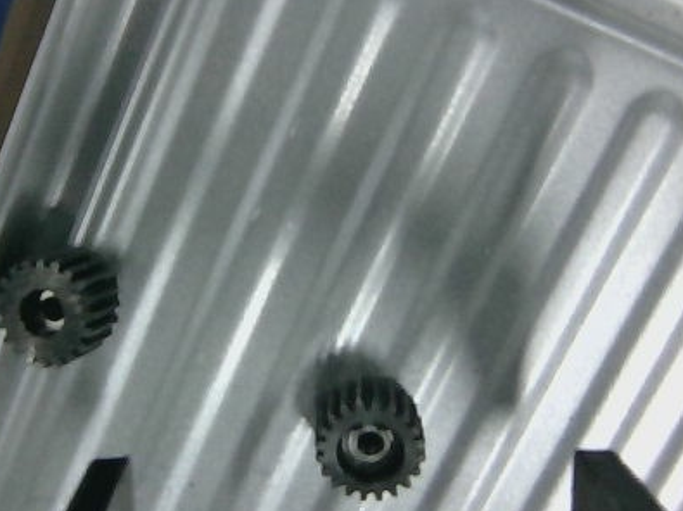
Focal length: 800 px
Question: Need the left-right offset of the bearing gear near (367, 418) wrt the fingertips. Measure in cm.
Answer: 0.4 cm to the right.

Question: Let me know the depth of the bearing gear near (367, 418). Measure in cm.
Answer: 15.7 cm.

